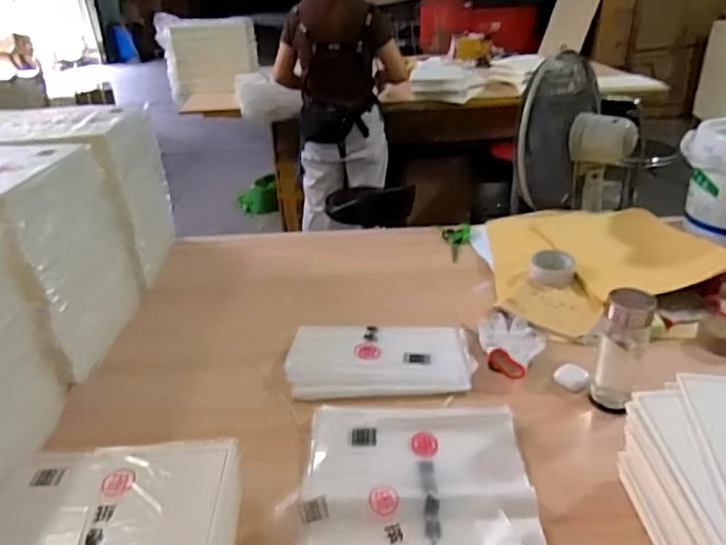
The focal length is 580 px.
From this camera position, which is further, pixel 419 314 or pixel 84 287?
pixel 419 314

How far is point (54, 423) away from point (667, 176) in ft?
8.31

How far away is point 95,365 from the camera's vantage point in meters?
1.02

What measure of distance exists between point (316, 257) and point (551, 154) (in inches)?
30.90

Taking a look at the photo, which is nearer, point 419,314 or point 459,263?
point 419,314

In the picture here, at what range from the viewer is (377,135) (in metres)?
2.48

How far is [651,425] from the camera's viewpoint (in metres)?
0.67

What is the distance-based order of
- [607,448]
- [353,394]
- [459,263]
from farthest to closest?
1. [459,263]
2. [353,394]
3. [607,448]

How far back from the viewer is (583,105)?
5.167 feet

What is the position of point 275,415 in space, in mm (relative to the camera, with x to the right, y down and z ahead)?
(-139, 228, 919)

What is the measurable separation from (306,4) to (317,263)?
1.33m

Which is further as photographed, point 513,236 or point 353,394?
point 513,236

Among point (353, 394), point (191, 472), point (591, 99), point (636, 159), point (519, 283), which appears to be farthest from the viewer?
point (636, 159)

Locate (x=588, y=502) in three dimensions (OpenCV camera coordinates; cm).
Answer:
(29.2, 29.8, 74.4)

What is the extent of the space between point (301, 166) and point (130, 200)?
151.1 centimetres

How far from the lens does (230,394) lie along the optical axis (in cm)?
96.0

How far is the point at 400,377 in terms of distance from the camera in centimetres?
95.9

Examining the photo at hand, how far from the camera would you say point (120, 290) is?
112.2 centimetres

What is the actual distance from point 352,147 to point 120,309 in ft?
5.05

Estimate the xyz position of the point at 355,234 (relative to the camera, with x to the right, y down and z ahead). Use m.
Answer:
(-0.018, -0.095, 1.453)

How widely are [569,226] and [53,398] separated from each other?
1133 millimetres

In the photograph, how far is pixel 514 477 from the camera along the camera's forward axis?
0.77 m

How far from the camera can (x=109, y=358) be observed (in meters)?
1.04
